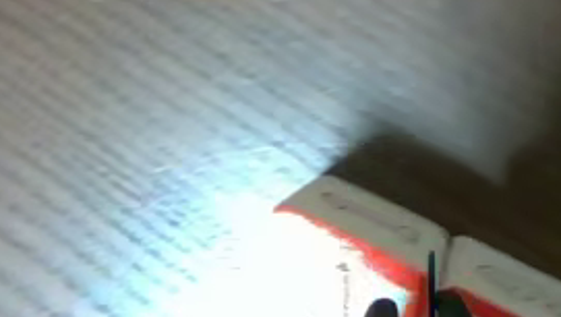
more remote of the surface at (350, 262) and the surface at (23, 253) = surface at (23, 253)
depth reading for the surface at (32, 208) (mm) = 161
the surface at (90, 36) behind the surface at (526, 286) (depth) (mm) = 35
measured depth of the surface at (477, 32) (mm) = 126
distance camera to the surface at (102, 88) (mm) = 152
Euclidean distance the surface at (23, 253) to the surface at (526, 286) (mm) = 111
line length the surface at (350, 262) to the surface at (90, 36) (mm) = 80
